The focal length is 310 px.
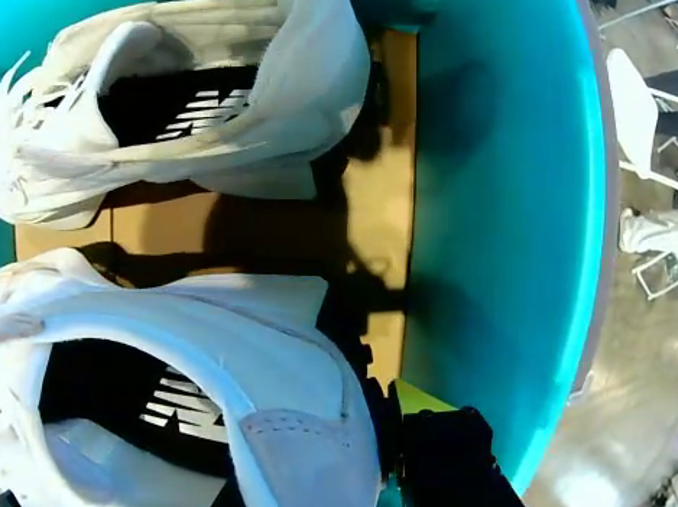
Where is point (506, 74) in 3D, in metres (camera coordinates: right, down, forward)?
(0.059, -0.066, 0.085)

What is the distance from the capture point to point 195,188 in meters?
0.175

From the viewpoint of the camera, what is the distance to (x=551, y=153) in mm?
68

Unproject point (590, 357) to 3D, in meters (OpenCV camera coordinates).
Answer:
(0.272, 0.113, 0.236)

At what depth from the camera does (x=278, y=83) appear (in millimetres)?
69

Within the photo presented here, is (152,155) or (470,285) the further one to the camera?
(470,285)

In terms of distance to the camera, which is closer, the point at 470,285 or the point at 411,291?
the point at 470,285

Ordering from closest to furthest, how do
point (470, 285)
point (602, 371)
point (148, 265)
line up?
point (470, 285) < point (148, 265) < point (602, 371)

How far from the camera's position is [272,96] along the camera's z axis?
0.239ft

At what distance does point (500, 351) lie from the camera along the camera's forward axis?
93 millimetres

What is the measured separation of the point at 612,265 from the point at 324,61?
1.077 feet

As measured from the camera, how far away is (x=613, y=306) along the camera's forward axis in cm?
96.4

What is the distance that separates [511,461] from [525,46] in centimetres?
14.3

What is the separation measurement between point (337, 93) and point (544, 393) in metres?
0.110

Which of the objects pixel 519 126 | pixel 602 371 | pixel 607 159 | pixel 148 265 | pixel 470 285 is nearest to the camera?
pixel 519 126

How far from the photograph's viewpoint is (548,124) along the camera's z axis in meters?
0.068

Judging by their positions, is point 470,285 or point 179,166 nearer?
point 179,166

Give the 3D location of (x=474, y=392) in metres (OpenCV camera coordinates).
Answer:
(0.055, 0.057, 0.107)

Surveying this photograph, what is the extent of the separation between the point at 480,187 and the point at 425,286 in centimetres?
7.5

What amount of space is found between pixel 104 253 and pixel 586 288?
0.260m

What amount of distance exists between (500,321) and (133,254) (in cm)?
21.6

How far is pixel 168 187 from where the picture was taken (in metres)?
0.174

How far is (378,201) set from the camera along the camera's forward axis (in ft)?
0.610
